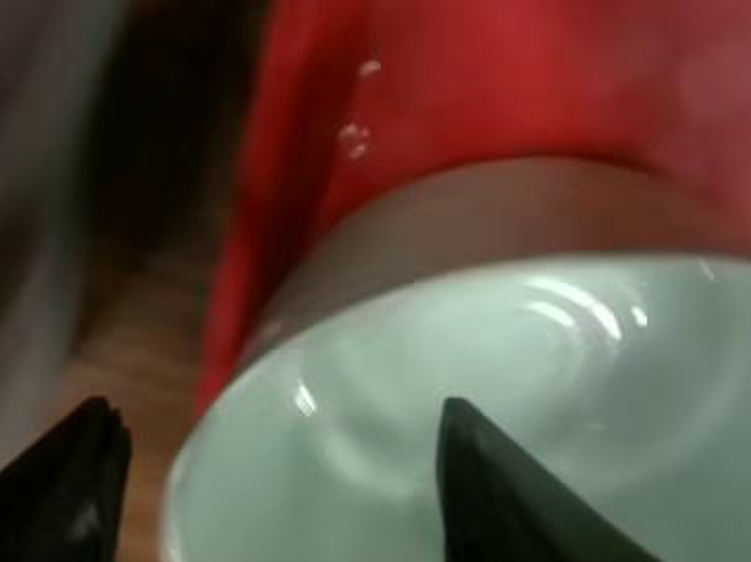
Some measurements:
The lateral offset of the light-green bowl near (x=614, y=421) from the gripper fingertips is 7cm to the right.
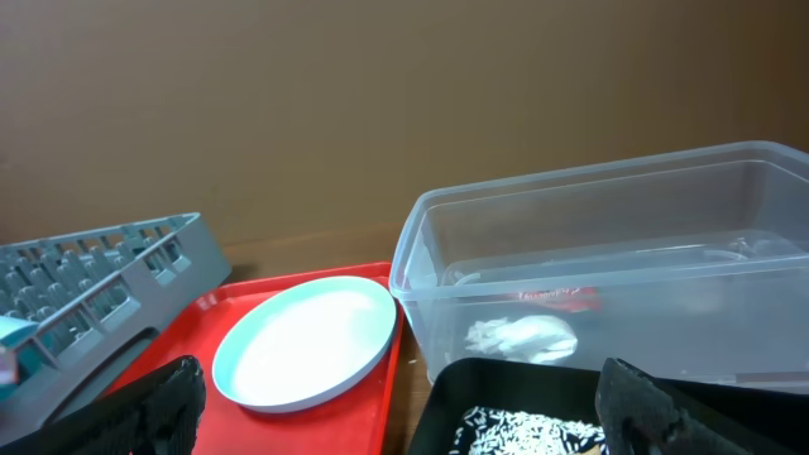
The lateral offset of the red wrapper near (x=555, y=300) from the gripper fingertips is 10cm to the right.
